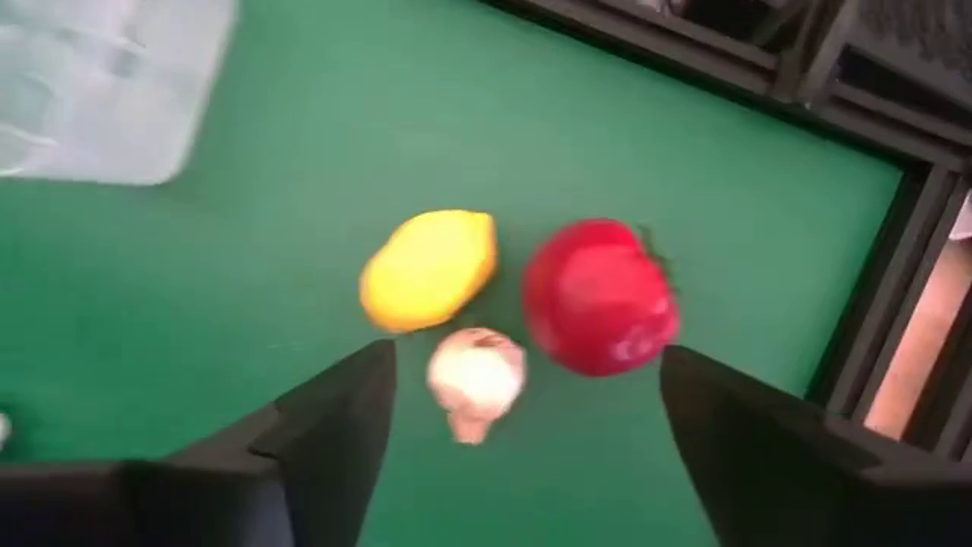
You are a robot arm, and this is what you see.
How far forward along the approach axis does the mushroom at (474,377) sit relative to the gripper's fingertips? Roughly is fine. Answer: 9 centimetres
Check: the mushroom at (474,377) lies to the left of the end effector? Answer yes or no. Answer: Yes
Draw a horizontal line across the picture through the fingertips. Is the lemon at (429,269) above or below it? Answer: Above
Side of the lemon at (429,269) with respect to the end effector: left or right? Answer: Left
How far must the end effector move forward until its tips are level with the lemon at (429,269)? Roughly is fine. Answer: 10 centimetres
